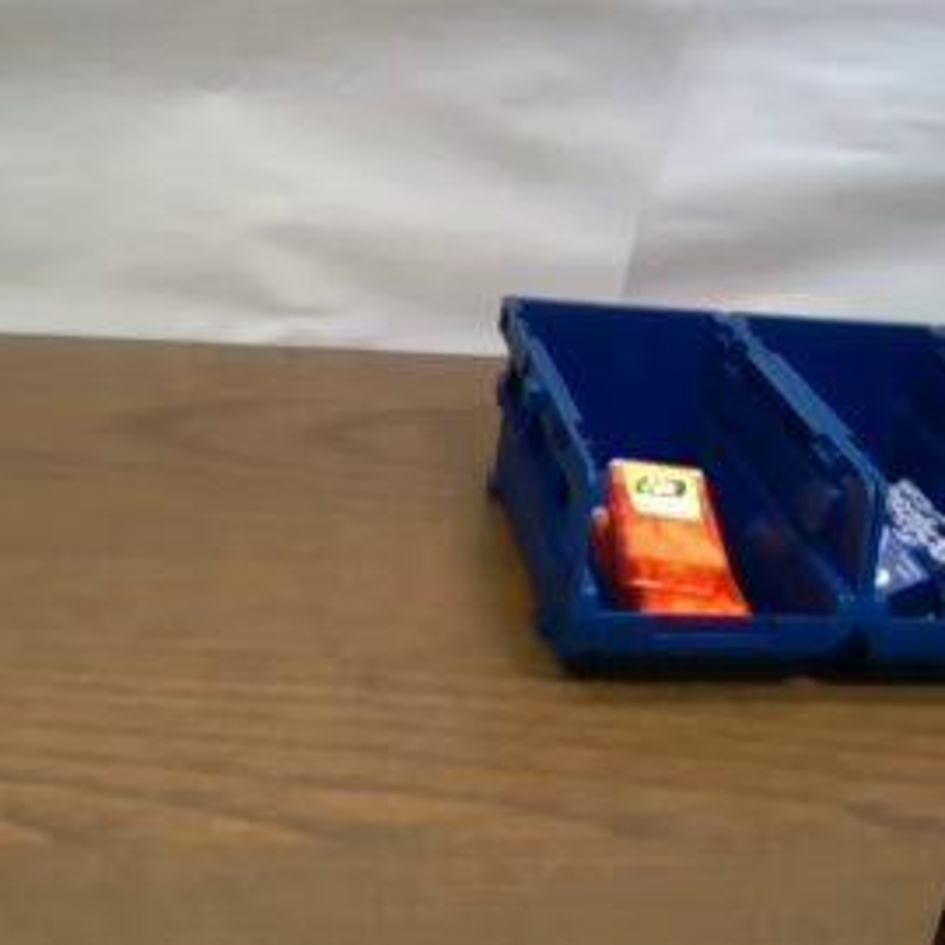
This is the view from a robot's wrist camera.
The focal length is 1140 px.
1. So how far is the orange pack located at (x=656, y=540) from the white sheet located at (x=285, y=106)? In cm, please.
29.7 centimetres
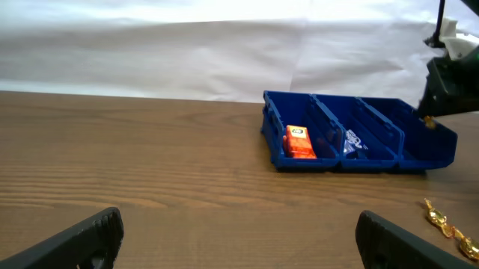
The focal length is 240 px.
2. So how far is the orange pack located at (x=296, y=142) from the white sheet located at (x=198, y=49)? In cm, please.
31.8 centimetres
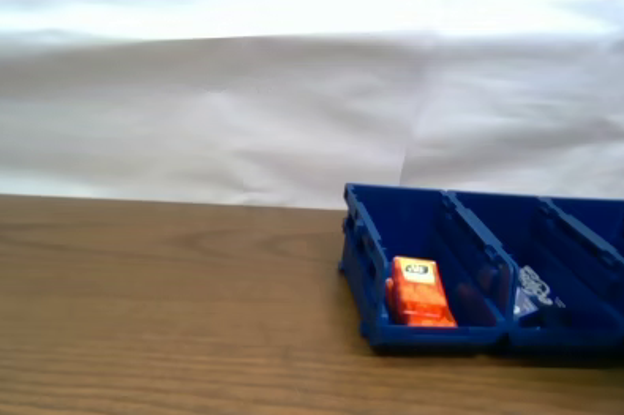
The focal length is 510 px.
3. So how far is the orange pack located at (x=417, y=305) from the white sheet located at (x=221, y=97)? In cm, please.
32.0 centimetres
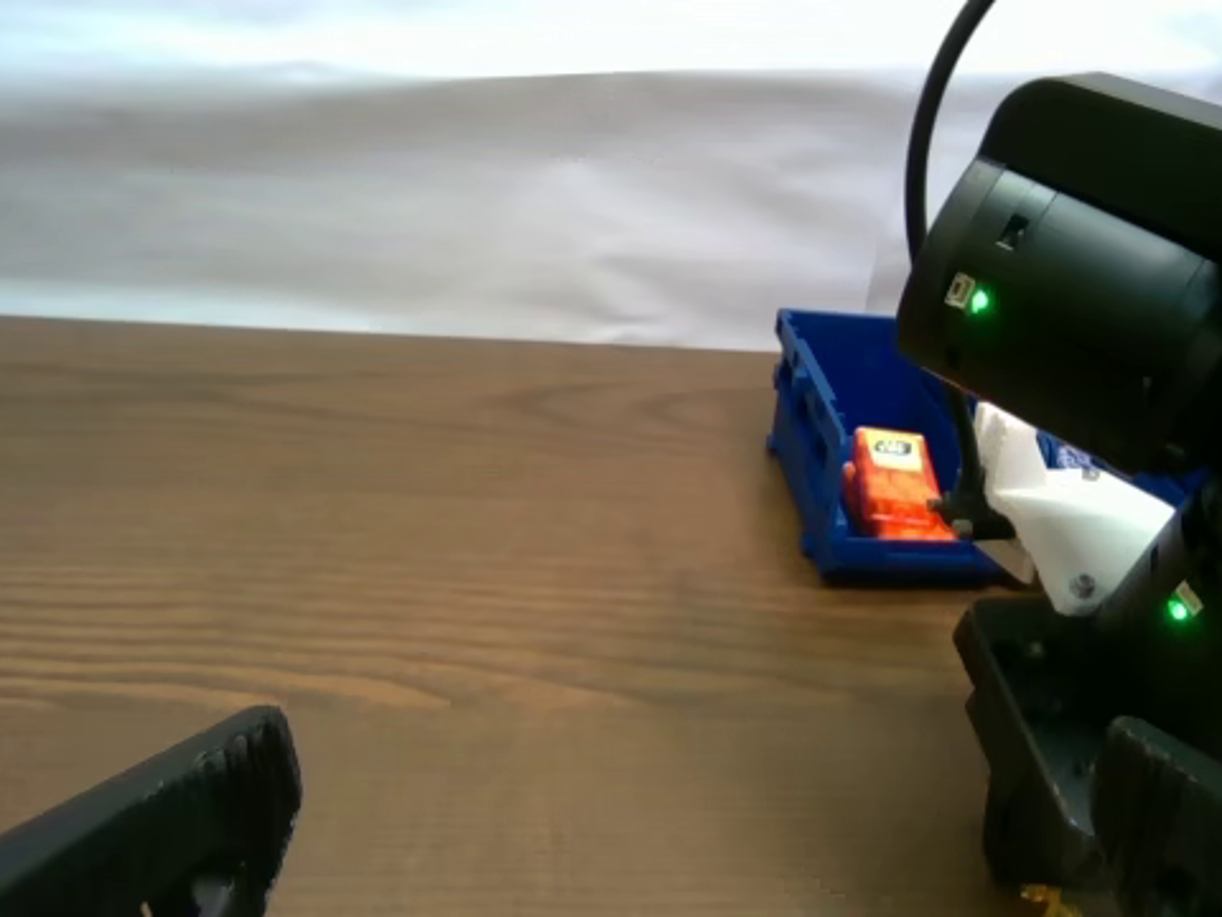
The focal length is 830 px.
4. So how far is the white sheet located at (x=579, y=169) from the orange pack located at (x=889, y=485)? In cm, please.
31.0 centimetres
